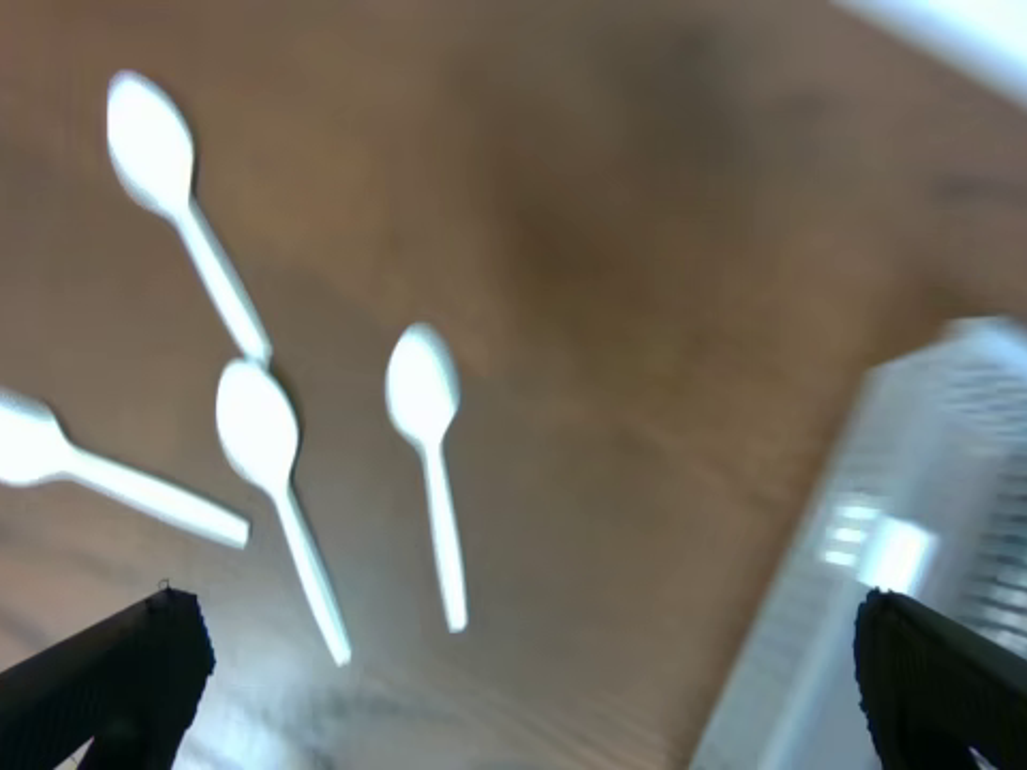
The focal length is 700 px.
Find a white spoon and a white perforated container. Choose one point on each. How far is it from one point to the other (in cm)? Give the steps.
White spoon: at (148, 135), depth ~ 39.1 cm
White perforated container: at (991, 510), depth ~ 43.0 cm
Gap across the image ~ 55.0 cm
Depth gap = 43.0 - 39.1 = 3.9 cm
Total distance = sqrt(gap across the image**2 + depth gap**2) = sqrt(55.0**2 + 3.9**2) = 55.1 cm
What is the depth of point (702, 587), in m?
0.409
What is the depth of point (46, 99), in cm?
39.0
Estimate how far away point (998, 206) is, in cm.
46.9
